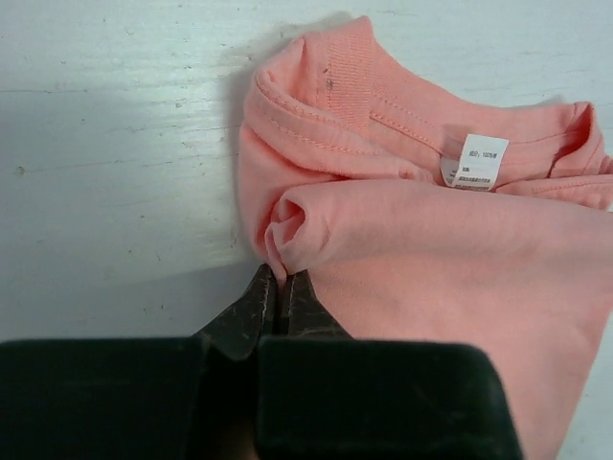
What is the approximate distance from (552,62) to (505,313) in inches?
5.41

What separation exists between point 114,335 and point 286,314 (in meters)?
0.075

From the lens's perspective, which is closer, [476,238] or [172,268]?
[172,268]

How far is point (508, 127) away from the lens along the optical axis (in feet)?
0.603

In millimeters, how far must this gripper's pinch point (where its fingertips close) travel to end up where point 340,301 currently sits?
27

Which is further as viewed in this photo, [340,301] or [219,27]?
[340,301]

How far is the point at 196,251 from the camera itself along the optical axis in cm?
13.8

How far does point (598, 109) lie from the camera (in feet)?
0.737

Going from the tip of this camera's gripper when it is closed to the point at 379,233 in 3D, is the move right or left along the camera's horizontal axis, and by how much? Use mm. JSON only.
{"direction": "right", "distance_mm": 36}

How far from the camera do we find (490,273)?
0.186m

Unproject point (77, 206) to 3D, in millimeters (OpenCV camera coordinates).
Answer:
(-71, -9, 119)

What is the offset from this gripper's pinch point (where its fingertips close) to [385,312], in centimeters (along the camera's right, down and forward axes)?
(4.4, 1.9, 2.1)

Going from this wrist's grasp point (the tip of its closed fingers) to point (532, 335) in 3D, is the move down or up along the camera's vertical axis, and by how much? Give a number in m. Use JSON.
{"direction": "down", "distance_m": 0.044}

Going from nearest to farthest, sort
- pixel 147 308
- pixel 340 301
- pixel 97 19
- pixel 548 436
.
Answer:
1. pixel 97 19
2. pixel 147 308
3. pixel 340 301
4. pixel 548 436

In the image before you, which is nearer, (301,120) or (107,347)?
(107,347)

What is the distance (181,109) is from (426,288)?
0.425 feet

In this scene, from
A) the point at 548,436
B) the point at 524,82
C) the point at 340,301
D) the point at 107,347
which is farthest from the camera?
the point at 548,436

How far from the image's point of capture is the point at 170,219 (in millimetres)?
132

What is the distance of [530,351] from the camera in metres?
0.225

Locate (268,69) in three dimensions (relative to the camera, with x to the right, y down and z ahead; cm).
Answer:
(-1.0, -5.5, 12.6)

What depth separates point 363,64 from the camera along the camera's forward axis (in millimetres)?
141

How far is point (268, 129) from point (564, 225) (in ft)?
0.509

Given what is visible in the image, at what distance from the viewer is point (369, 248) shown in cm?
14.9

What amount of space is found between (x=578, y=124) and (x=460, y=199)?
10.1 cm

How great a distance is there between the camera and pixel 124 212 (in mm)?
125

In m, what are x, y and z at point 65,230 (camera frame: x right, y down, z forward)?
(-0.074, -0.001, 0.119)
